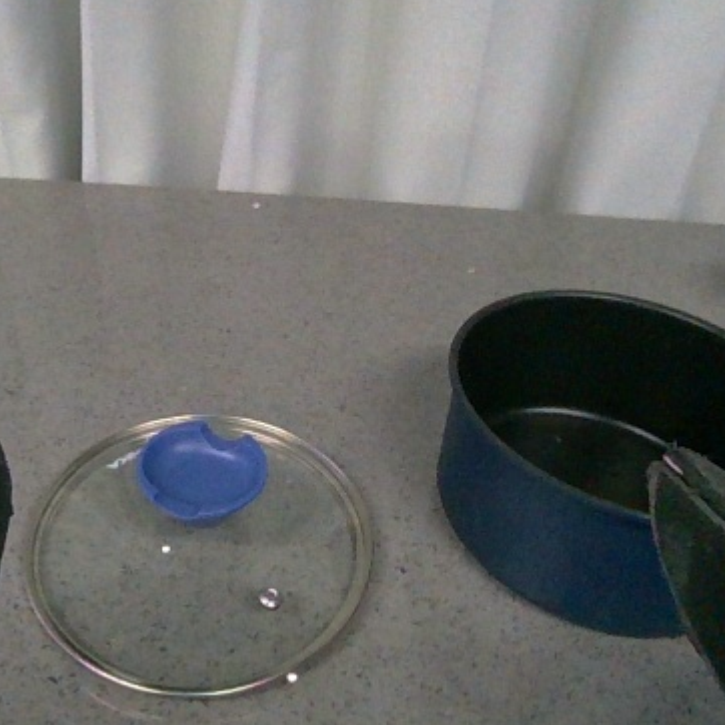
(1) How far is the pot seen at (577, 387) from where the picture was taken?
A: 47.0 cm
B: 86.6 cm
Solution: A
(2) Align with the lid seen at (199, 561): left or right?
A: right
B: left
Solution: B
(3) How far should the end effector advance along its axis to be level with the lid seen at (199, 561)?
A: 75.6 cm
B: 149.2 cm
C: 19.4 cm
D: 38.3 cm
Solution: C
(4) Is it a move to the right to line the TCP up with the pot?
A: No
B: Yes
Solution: B
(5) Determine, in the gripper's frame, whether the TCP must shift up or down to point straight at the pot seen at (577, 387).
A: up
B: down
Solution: B
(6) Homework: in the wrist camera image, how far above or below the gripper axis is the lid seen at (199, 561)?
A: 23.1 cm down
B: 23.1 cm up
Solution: A
